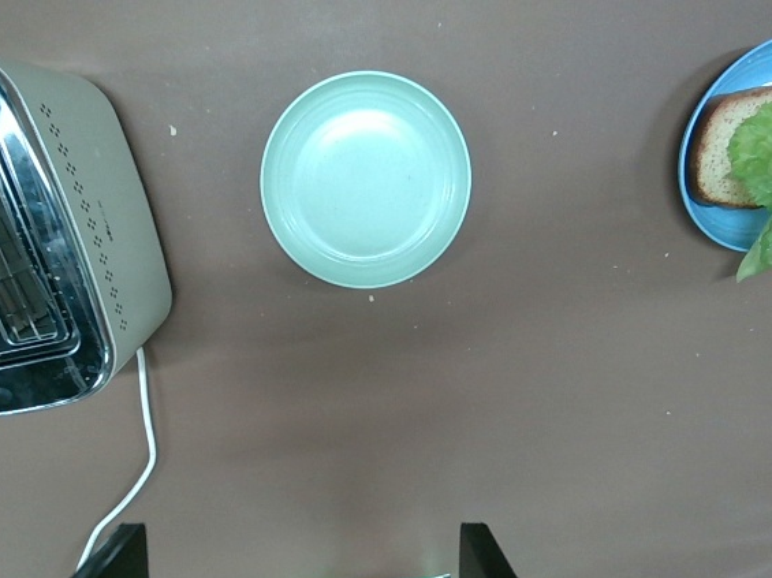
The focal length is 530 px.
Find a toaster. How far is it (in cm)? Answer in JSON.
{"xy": [103, 234], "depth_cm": 40.2}
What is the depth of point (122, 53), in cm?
47.9
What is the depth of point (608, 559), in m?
0.693
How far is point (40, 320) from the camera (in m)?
0.378
